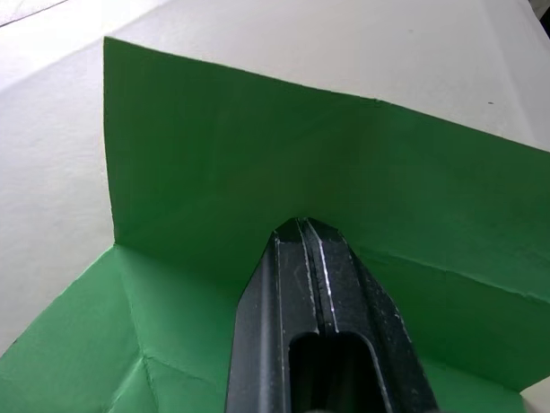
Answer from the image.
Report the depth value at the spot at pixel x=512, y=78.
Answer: 25.0 cm
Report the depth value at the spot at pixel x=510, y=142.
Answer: 8.3 cm
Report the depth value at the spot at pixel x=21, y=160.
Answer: 15.1 cm
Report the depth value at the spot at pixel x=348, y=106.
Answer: 8.2 cm
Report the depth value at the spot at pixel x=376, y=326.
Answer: 6.0 cm
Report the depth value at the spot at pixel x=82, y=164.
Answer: 15.3 cm
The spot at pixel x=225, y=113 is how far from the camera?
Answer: 8.5 cm
